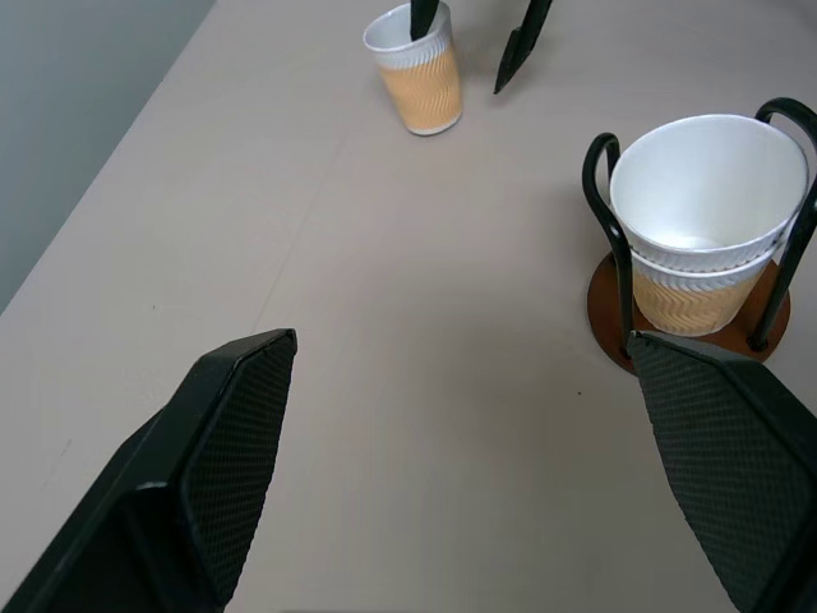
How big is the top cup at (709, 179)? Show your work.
Real span ≈ 7.0 cm
Opposite edges: (709, 115), (709, 271)
Span in the image = 271 - 115 = 156 px
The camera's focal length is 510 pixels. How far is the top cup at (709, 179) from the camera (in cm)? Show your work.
Distance = focal length * real span / span in the image = 510 * 7.0 / 156 = 22.9 cm
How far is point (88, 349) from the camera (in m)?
0.516
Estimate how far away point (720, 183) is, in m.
0.236
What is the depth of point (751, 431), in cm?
6.7
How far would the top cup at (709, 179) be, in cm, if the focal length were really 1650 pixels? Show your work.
Distance = focal length * real span / span in the image = 1650 * 7.0 / 156 = 74.0 cm
